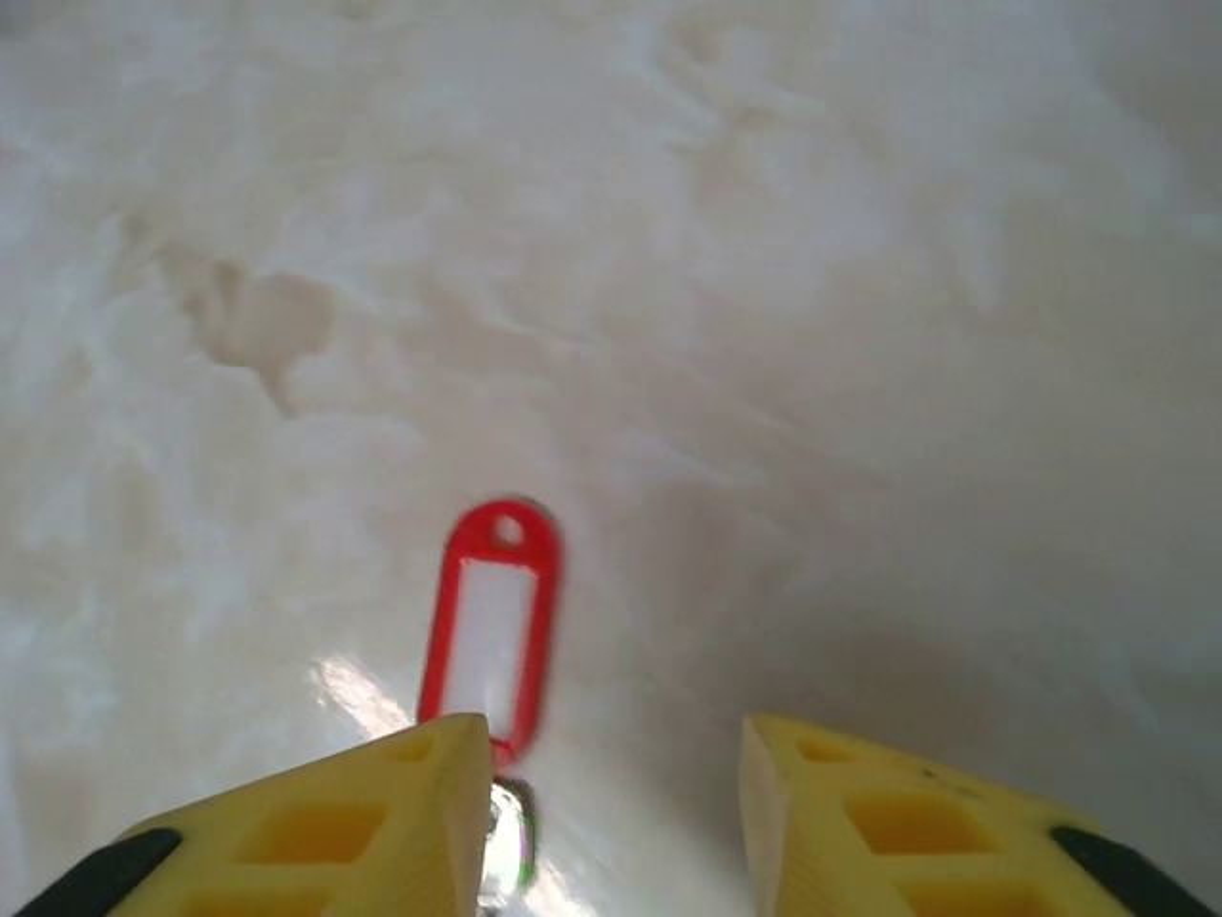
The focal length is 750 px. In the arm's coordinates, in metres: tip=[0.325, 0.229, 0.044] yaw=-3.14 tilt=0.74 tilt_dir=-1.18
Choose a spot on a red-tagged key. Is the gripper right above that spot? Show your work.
Red-tagged key: at (493, 621)
Spot straight below the gripper: (681, 722)
Gap right in the image ≈ -0.034 m
Gap up in the image ≈ 0.016 m
Image right, in the arm's axes = (cos(yaw), sin(yaw)) = (cos(-3.14), sin(-3.14)) = (-1.000, -0.002)
Image up, in the arm's axes = (-sin(yaw), cos(yaw)) = (0.002, -1.000)
Move = gap right · image right + gap up · image up = -0.034 · (-1.000, -0.002) + 0.016 · (0.002, -1.000) = (0.034, -0.016) m
Goal = tip + move = (0.325, 0.229) + (0.034, -0.016) = (0.359, 0.213) m
Length of the move = √(0.034² + (-0.016)²) = 0.038 m
Lined up (within 0.02 m)? 0.038 ≥ 0.02, so no
